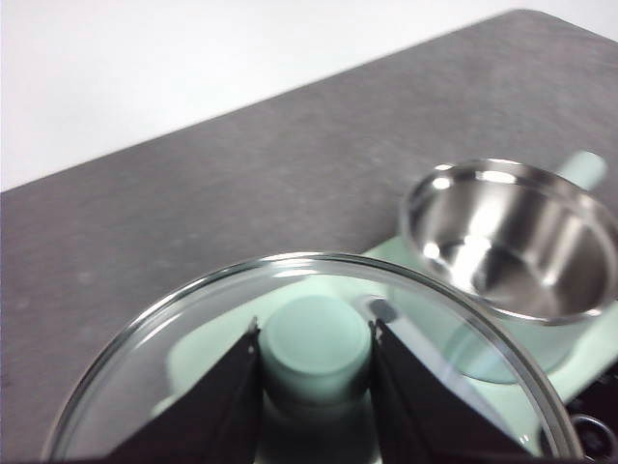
Is the spot at pixel column 227, row 230 nearer the camera than the spot at pixel column 371, row 394, or is it the reverse? Format: JSON
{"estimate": "spot at pixel column 371, row 394"}

Checking: how far is the spot at pixel column 191, row 178 from my camera right now? [mm] Format: JSON
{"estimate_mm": 585}

distance from camera to the spot at pixel column 451, row 350? [mm] Format: JSON
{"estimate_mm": 165}

Estimate the camera's range to the spot at pixel column 153, row 345. [mm] Format: JSON
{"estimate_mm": 161}

depth check: the spot at pixel column 558, row 375 vs the spot at pixel column 21, row 53, which is farther
Format: JSON
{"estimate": "spot at pixel column 21, row 53"}

I'd like to know the distance between the spot at pixel column 191, row 178 and the spot at pixel column 371, row 394. [mm] Format: JSON
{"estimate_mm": 525}

